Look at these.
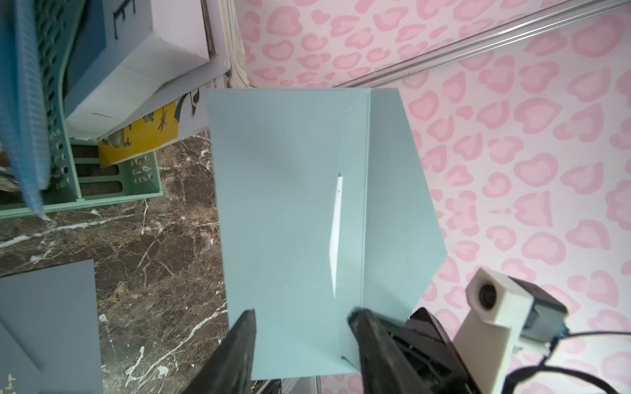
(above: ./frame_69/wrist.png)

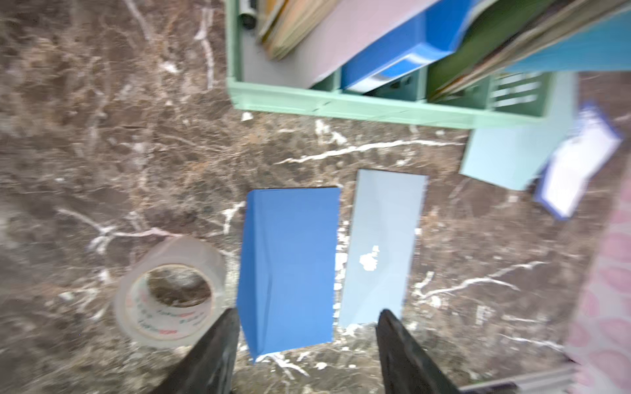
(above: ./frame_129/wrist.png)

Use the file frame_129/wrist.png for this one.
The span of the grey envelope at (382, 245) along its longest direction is twenty-two centimetres.
